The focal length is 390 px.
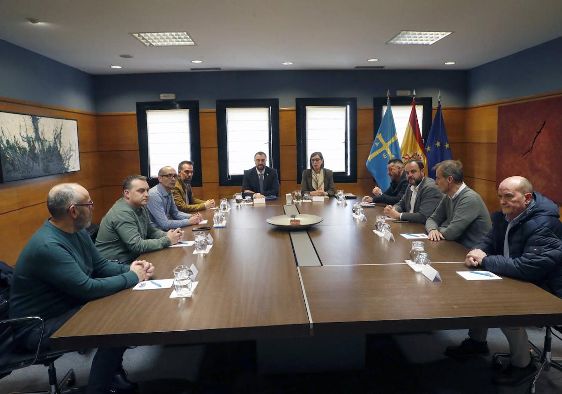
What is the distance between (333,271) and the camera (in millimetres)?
2268

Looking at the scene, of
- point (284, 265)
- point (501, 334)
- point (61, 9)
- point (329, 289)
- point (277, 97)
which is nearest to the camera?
point (329, 289)

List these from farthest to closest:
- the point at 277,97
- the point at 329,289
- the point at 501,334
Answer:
the point at 277,97
the point at 501,334
the point at 329,289

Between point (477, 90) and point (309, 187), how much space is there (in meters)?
3.62

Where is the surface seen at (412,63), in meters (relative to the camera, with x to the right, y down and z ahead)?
(2.24, -2.27, 6.70)

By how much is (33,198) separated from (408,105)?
20.8 feet

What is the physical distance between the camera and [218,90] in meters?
7.20

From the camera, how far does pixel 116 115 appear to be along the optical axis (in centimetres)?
718

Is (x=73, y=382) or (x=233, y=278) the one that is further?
(x=73, y=382)

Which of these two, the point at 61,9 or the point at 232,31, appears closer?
the point at 61,9

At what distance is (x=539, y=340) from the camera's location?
3008mm

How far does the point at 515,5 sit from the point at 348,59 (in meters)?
2.73

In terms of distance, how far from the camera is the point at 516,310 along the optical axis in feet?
5.58

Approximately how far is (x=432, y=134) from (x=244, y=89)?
11.6 feet

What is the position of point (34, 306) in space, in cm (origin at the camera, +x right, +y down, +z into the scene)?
(-131, 58, 210)

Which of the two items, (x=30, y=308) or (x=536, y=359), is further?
(x=536, y=359)

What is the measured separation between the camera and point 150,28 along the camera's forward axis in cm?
440

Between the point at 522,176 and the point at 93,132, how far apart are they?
23.2 ft

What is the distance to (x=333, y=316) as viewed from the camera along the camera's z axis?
5.52ft

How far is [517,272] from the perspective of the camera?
6.84 feet

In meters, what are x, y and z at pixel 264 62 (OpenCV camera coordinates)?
(-0.26, -2.18, 6.41)

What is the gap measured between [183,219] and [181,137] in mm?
3620

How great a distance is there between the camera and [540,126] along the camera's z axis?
5.41 metres
